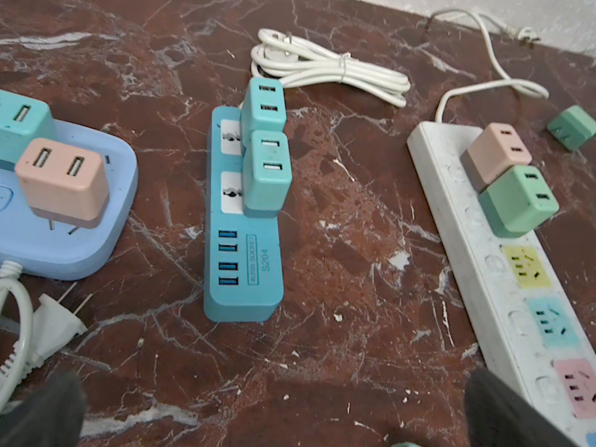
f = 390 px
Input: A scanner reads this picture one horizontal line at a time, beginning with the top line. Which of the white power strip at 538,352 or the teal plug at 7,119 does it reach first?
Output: The teal plug
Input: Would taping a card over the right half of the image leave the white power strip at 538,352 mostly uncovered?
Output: No
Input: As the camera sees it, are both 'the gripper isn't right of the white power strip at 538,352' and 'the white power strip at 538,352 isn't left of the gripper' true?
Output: Yes
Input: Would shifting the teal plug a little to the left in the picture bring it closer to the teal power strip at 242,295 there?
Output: No
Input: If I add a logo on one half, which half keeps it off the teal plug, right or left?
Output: Right
